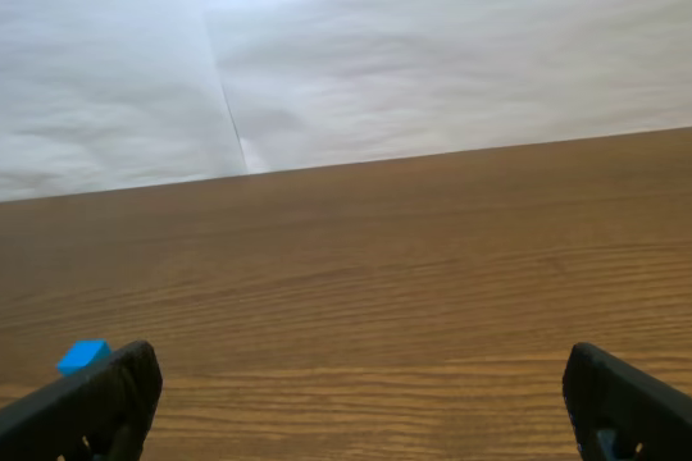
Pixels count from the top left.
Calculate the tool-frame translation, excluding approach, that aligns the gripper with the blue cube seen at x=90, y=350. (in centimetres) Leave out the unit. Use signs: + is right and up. (-22.1, -16.6)
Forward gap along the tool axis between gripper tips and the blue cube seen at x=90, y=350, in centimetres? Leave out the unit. 17.3
